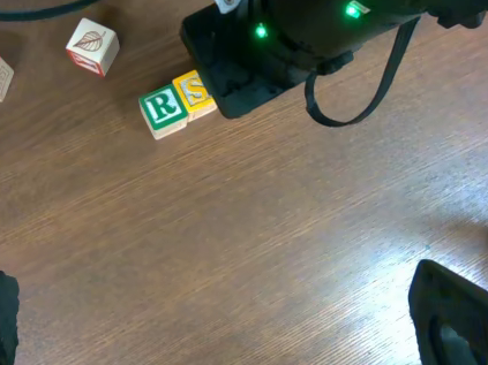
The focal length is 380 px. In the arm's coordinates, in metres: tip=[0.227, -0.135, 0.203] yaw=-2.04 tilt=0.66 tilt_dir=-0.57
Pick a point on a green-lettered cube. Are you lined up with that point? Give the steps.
Green-lettered cube: pixel (162, 105)
Where the gripper would land if lowered straight down: (180, 252)
Error right in the image ~ -0.017 m
Error up in the image ~ 0.113 m
Image right, in the arm's axes = (cos(yaw), sin(yaw)) = (cos(-2.04), sin(-2.04)) = (-0.452, -0.892)
Image up, in the arm's axes = (-sin(yaw), cos(yaw)) = (0.892, -0.452)
Move = error right * image right + error up * image up = -0.017 * (-0.452, -0.892) + 0.113 * (0.892, -0.452) = (0.108, -0.036) m
New position = tip + move = (0.227, -0.135) + (0.108, -0.036) = (0.335, -0.171) m
Length of the move = sqrt(0.108**2 + (-0.036)**2) = 0.114 m
Lined up (within 0.02 m)? 0.114 >= 0.02, so no
